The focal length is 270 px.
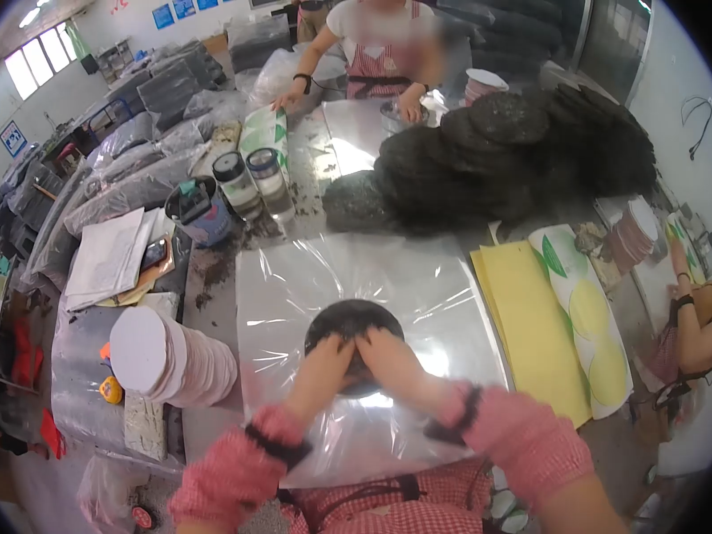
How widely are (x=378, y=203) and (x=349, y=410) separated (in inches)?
17.16

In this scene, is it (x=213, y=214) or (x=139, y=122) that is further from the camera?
(x=139, y=122)

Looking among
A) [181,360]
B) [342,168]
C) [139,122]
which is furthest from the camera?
[139,122]

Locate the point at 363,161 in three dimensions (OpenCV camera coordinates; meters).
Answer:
(0.024, -0.321, 0.792)

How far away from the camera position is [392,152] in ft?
2.003

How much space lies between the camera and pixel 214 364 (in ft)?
1.311

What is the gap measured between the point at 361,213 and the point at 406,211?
101 millimetres

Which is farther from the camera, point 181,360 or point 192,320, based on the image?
point 192,320

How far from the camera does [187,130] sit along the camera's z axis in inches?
29.02

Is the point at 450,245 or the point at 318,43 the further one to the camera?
the point at 318,43

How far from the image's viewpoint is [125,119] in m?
1.519

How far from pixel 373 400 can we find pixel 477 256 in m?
0.371

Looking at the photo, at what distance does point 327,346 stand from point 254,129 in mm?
809

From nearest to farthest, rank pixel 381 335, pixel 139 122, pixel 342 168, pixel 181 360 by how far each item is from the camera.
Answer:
1. pixel 181 360
2. pixel 381 335
3. pixel 342 168
4. pixel 139 122

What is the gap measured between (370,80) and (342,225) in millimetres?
769

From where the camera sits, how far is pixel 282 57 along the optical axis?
143.2 cm

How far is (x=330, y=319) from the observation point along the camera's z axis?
48.4cm

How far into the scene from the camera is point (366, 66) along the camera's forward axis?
84.7cm

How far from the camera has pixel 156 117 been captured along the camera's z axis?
1.611 meters

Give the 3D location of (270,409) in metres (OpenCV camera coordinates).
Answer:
(-0.114, 0.194, 0.322)

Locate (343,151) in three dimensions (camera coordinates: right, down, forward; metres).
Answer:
(-0.037, -0.360, 0.799)

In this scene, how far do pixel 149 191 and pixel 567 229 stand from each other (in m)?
1.263

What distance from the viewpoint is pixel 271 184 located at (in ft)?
1.790
